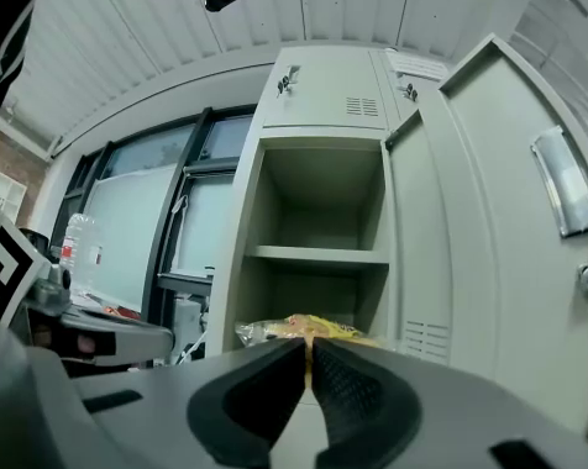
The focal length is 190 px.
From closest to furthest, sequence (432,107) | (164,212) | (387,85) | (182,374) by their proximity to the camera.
(182,374) → (432,107) → (387,85) → (164,212)

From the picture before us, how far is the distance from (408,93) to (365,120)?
16.2 centimetres

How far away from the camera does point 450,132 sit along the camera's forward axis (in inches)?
6.77

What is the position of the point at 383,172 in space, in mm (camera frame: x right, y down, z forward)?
(193, -139, 372)

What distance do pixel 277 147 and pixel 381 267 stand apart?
0.33 metres

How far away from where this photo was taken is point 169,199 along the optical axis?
4.004 ft

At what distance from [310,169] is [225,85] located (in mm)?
1520

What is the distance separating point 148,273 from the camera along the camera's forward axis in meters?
1.06

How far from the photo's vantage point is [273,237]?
60.7cm

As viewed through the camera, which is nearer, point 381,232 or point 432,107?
point 432,107

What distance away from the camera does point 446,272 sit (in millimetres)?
165

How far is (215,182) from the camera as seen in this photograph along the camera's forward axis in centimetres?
132.3

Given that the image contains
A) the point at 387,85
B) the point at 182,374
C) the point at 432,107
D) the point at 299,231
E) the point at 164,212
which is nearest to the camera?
the point at 182,374

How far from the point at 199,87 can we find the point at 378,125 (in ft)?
5.83

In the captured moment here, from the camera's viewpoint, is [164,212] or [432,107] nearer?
[432,107]

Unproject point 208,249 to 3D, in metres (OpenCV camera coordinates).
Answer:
(-0.561, 0.096, 1.166)

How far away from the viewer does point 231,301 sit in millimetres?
277

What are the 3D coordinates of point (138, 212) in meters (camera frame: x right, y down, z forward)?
(-1.336, -0.202, 1.371)

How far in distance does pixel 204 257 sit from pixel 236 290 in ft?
3.26

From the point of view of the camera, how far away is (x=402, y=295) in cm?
23.1

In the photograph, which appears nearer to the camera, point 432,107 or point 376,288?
point 432,107

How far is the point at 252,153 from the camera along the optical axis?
34.8 centimetres

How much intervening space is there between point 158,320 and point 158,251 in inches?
18.51
